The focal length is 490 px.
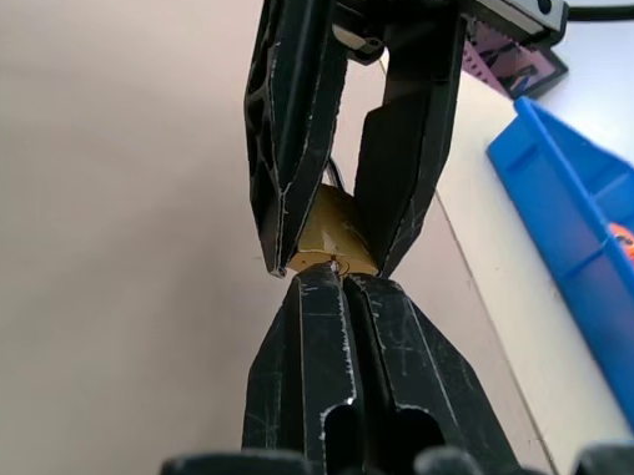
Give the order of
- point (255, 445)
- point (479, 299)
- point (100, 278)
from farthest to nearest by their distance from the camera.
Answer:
point (479, 299), point (100, 278), point (255, 445)

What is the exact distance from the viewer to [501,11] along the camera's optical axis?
12.8cm

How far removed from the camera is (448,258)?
324 mm

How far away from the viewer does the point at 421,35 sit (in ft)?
0.465

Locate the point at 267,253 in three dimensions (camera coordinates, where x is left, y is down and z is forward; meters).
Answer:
(0.012, 0.004, 0.123)

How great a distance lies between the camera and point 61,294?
145mm

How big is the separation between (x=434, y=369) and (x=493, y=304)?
0.280 m

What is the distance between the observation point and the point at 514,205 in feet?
1.497

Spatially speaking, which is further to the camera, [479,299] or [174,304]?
[479,299]

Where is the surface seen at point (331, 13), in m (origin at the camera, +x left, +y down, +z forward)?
(-0.003, -0.050, 0.112)

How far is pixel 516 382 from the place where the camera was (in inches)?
11.16

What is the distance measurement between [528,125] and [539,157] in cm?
3.4

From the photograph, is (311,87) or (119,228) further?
(119,228)

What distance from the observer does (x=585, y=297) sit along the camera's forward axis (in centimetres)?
38.0

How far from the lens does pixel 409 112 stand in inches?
5.37

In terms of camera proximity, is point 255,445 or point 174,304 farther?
point 174,304

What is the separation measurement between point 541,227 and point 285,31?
0.375 m

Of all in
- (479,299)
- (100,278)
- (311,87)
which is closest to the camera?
(311,87)

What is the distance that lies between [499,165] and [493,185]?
1.9 centimetres

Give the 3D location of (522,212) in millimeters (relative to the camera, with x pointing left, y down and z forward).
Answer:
(-183, -22, 443)

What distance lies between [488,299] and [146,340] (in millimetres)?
240

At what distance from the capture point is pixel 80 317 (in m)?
0.144

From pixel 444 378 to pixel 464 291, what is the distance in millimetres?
257
